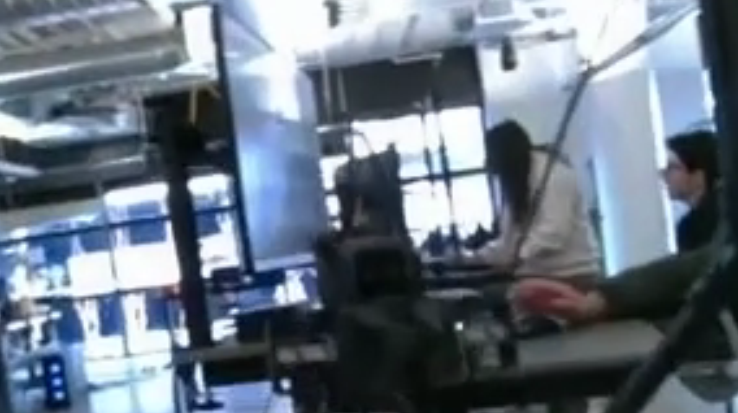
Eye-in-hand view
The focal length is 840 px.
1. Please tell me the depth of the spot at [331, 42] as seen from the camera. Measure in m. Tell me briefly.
Approximately 5.19 m.
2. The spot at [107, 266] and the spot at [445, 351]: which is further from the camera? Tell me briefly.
The spot at [107, 266] is more distant.
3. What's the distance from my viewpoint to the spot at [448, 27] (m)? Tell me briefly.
Maybe 5.24 m.
